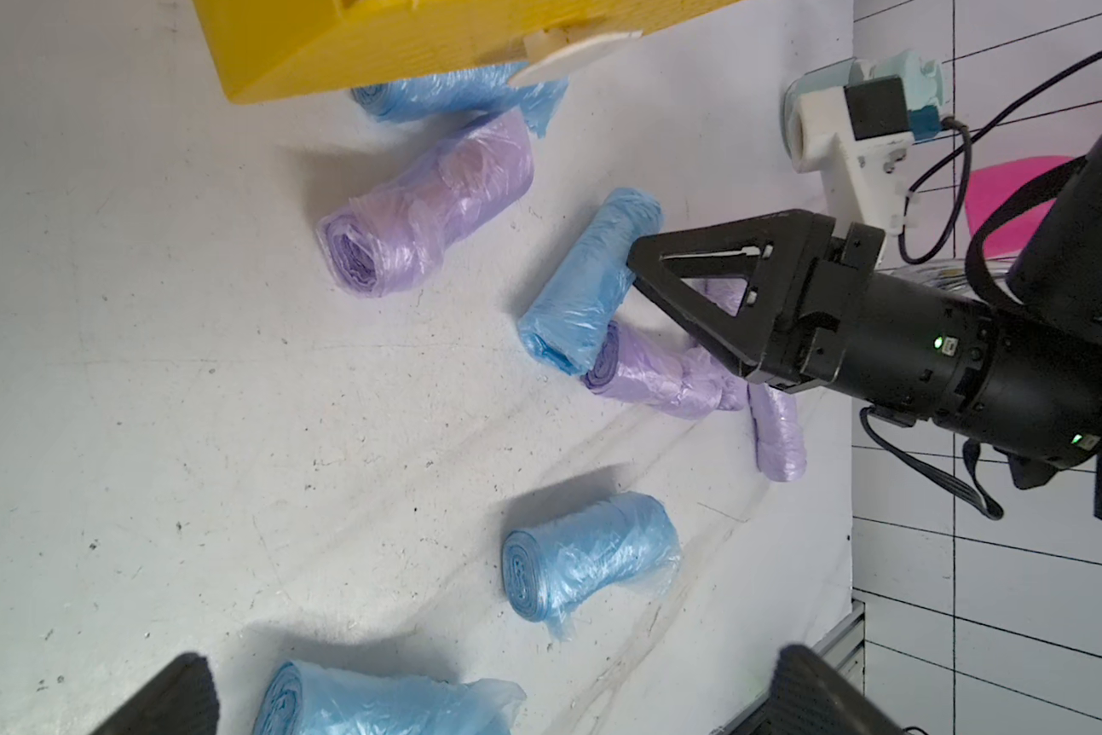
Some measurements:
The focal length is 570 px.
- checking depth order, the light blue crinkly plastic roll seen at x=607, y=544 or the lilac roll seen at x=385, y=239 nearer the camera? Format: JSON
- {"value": "lilac roll"}
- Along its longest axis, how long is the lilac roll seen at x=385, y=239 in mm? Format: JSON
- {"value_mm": 105}
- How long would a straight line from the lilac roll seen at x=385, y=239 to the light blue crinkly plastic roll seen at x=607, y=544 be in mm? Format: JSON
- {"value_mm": 190}
